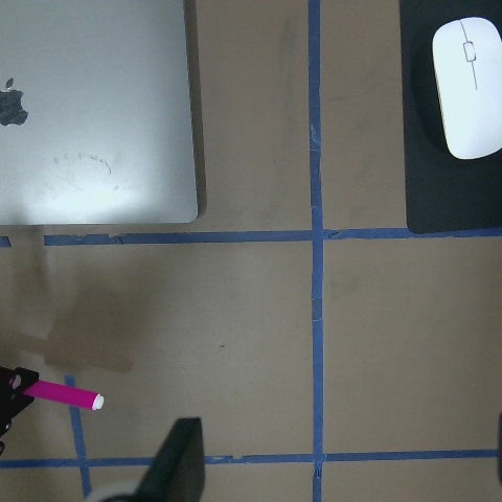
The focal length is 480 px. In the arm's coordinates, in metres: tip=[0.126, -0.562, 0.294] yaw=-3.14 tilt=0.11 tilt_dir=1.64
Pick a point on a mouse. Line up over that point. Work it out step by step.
Mouse: at (469, 49)
Spot straight below the gripper: (323, 250)
Gap right in the picture ≈ 0.118 m
Gap up in the picture ≈ 0.169 m
Picture right, in the arm's axes = (cos(yaw), sin(yaw)) = (cos(-3.14), sin(-3.14)) = (-1.000, -0.002)
Picture up, in the arm's axes = (-sin(yaw), cos(yaw)) = (0.002, -1.000)
Move = gap right × picture right + gap up × picture up = 0.118 × (-1.000, -0.002) + 0.169 × (0.002, -1.000) = (-0.118, -0.169) m
New position = tip + move = (0.126, -0.562) + (-0.118, -0.169) = (0.008, -0.731) m
Length of the move = √((-0.118)² + (-0.169)²) = 0.206 m
Lined up before the move (within 0.02 m)? 0.206 ≥ 0.02, so no
